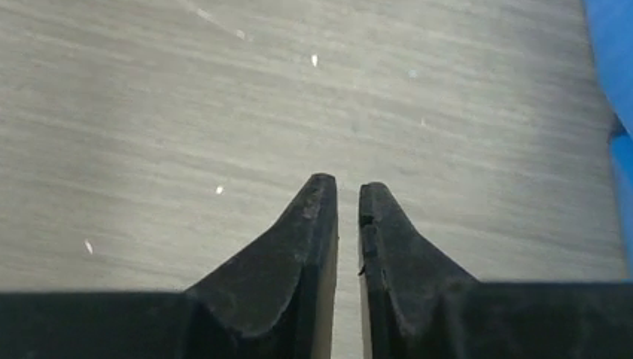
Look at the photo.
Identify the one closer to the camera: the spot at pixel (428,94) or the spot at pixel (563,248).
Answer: spot at pixel (428,94)
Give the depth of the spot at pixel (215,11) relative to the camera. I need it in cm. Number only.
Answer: 22.3
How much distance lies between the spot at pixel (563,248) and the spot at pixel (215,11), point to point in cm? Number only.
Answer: 18.3
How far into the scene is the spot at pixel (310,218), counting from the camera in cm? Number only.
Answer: 11.5
